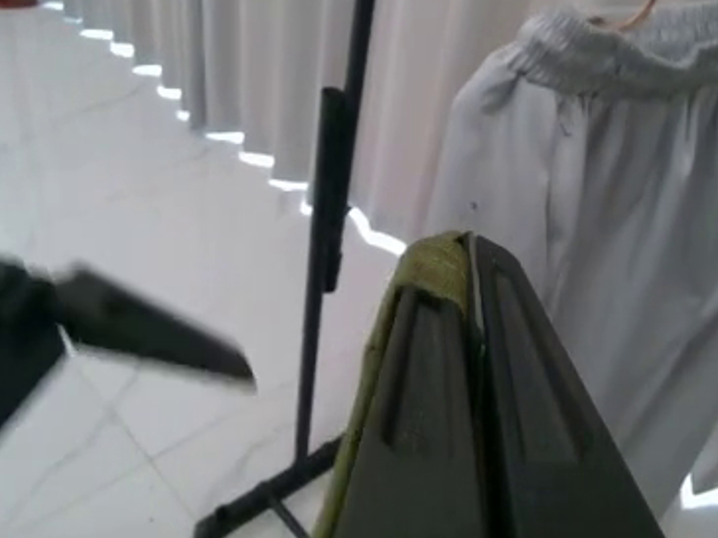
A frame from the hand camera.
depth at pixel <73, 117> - 201 cm
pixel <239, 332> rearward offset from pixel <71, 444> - 28 cm
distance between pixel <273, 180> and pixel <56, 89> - 81 cm
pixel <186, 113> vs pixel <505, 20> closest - Pixel <505, 20>
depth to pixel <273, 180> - 188 cm
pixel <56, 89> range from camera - 211 cm
